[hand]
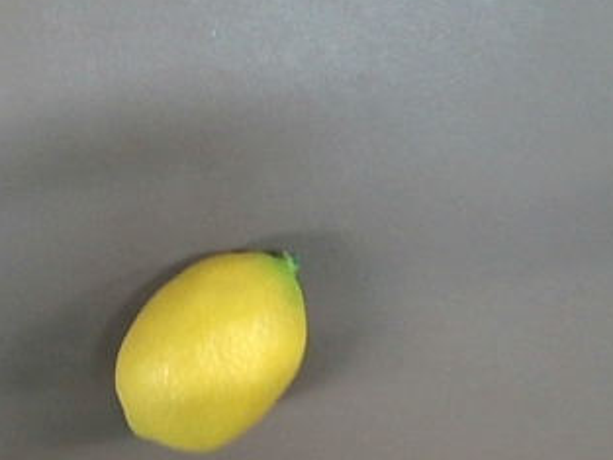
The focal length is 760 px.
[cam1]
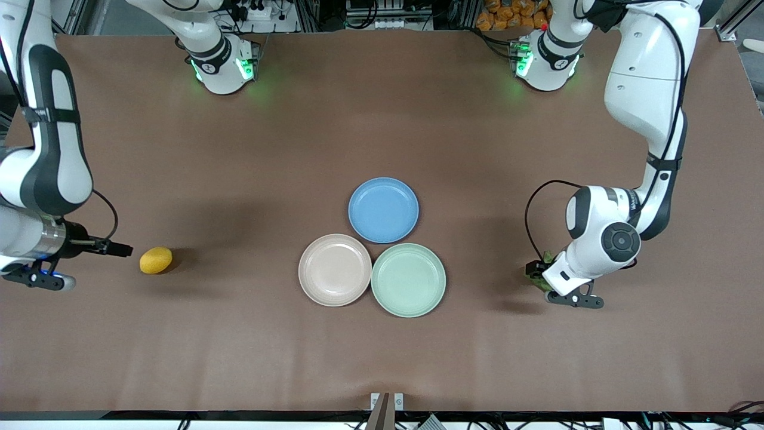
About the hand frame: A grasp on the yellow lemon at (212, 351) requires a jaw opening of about 3 in.
